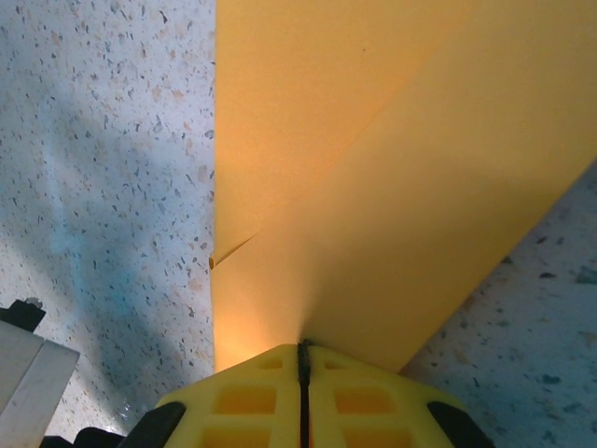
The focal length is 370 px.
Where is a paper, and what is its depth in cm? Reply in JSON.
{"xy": [376, 219], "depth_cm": 7.2}
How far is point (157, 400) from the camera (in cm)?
14.9
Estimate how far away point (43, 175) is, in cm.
15.5
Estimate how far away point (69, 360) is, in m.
0.090
